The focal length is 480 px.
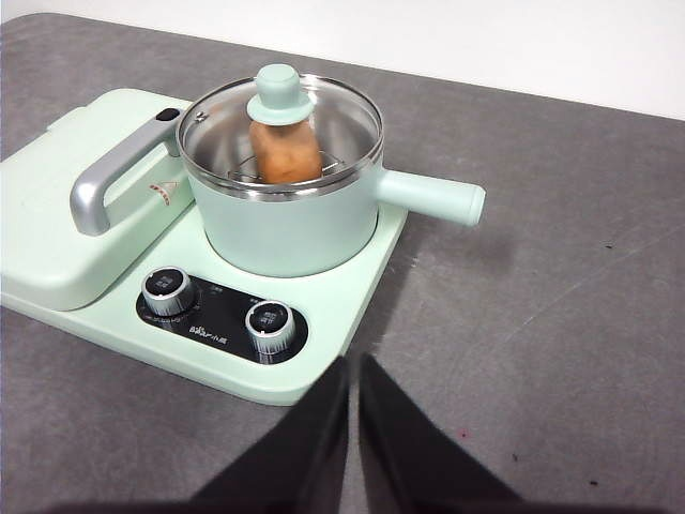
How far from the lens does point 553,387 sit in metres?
0.38

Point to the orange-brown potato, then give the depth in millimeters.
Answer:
(285, 151), 368 millimeters

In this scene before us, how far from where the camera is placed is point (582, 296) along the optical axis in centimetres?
44.3

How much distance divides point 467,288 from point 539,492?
0.584 ft

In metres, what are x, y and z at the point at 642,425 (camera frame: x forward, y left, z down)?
(0.359, -0.216, 0.126)

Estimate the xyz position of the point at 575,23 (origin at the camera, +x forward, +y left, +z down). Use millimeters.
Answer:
(628, -290, -301)

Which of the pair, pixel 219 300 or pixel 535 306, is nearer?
pixel 219 300

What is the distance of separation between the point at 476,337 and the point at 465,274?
71mm

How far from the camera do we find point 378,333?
0.41 meters

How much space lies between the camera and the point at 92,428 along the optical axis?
1.165ft

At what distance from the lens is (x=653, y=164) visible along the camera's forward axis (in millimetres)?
583

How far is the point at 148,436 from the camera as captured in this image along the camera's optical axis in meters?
0.35

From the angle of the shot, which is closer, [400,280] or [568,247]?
[400,280]

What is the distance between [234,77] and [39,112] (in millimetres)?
267

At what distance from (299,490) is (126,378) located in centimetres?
36.4

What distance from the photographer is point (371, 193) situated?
14.47 inches

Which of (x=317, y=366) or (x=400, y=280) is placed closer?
(x=317, y=366)

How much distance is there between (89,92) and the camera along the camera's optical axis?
0.69 meters
